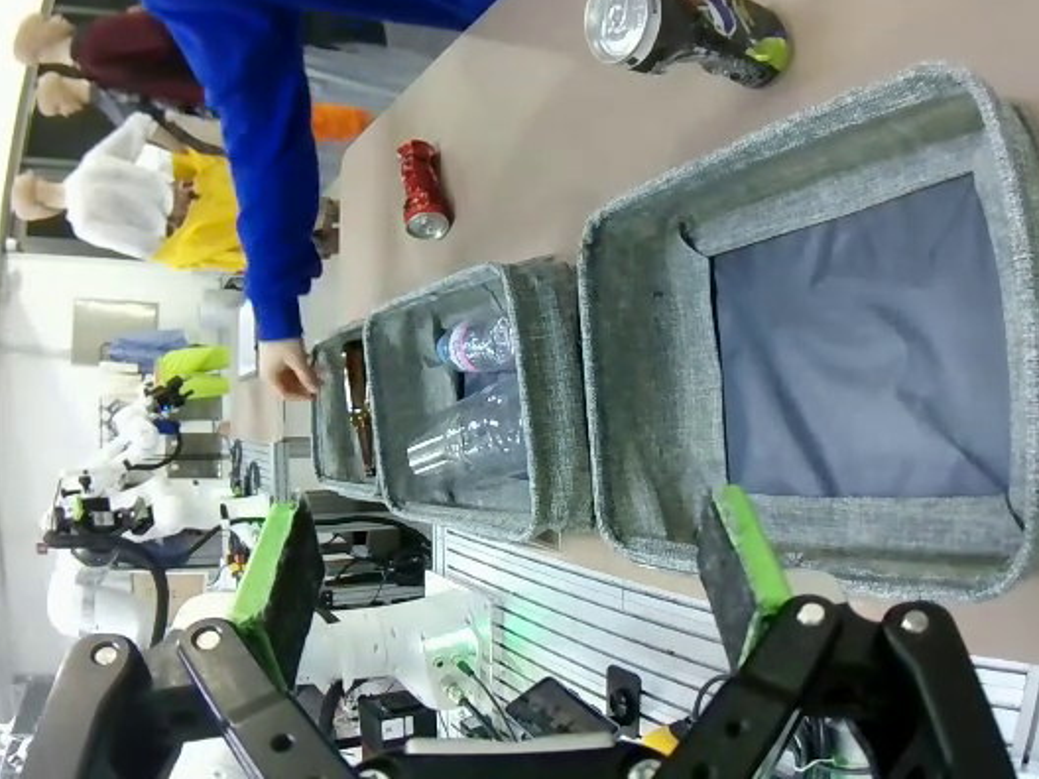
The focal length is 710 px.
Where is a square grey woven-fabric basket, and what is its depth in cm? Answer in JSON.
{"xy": [914, 130], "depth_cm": 29.7}
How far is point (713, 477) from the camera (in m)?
0.451
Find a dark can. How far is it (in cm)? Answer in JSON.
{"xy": [648, 22], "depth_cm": 35.0}
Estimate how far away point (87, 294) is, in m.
5.210
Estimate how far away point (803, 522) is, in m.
0.381
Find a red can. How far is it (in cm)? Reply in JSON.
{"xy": [429, 217], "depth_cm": 84.5}
